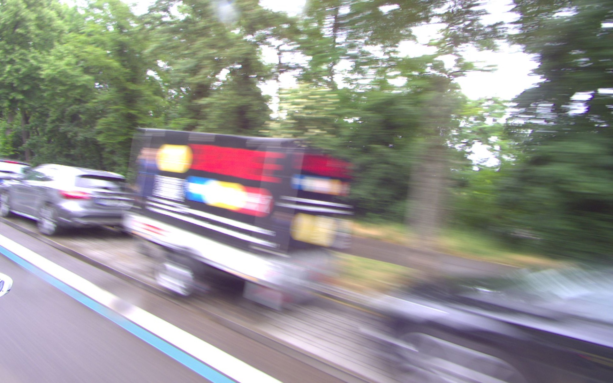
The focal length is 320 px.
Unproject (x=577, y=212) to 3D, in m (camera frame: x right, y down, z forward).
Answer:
(8.46, 0.36, 9.88)

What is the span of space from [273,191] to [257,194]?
0.27m

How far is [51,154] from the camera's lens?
91.6 ft

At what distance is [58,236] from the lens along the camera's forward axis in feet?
22.0

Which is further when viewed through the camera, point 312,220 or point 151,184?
point 151,184

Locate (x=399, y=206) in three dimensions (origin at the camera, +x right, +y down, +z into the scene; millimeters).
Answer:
(3382, 245, 11659)

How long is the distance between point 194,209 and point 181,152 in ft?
2.99

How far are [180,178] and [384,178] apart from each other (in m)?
9.71

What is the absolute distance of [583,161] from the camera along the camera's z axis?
7.95 m

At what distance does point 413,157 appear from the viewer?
38.1 ft

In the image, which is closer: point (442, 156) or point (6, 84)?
point (442, 156)

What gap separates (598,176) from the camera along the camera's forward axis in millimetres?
7844

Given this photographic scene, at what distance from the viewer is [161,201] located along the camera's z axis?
4.72 m

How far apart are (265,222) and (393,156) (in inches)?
373

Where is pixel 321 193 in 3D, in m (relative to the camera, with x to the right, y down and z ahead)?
(0.18, -0.08, 4.16)

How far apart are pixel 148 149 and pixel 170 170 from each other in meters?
0.60

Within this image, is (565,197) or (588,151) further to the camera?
(565,197)

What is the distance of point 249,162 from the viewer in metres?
3.84

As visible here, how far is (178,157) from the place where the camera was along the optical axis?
4.60 metres

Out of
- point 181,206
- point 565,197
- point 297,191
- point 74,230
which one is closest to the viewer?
point 297,191

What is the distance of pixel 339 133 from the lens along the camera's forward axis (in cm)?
1477

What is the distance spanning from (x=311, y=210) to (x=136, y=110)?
20.9 meters

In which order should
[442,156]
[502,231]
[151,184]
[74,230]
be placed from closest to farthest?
[151,184] → [442,156] → [74,230] → [502,231]
